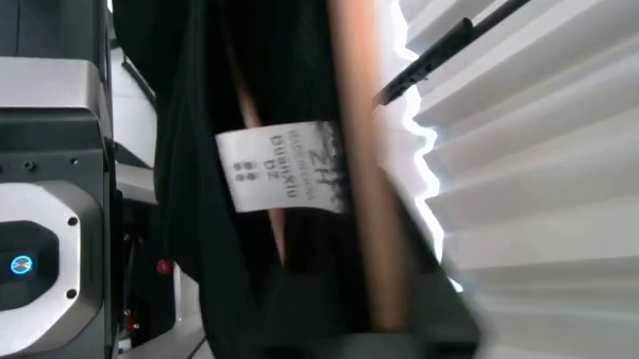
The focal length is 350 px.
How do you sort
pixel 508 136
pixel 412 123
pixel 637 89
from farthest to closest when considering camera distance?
pixel 412 123
pixel 508 136
pixel 637 89

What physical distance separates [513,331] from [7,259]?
122.4cm

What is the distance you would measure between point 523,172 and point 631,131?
0.276 metres

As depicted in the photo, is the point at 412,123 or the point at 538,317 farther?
the point at 412,123

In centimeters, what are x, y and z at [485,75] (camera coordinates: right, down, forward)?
(57.5, -36.1, 118.6)

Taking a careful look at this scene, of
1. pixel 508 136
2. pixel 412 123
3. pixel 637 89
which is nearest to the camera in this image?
pixel 637 89

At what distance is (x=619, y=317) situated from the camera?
0.835 meters

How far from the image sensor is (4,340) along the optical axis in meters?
0.273

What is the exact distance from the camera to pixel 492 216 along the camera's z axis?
1143 mm

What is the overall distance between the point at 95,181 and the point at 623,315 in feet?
3.690

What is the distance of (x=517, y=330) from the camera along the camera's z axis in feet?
3.430

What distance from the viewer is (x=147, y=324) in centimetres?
72.8

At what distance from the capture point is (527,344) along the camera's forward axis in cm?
101.6

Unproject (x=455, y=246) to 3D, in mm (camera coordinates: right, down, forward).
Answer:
(497, 246, 1260)

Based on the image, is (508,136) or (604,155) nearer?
(604,155)

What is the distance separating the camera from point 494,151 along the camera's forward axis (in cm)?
117.6

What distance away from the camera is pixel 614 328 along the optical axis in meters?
0.843

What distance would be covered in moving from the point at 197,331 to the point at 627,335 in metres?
1.007

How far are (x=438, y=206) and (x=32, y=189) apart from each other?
48.78 inches

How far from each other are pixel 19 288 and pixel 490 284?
121.6 cm

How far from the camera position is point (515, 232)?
1.077 metres

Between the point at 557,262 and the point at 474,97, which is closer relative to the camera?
the point at 557,262

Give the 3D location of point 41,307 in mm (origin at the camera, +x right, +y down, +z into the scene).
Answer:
(-233, 108, 285)
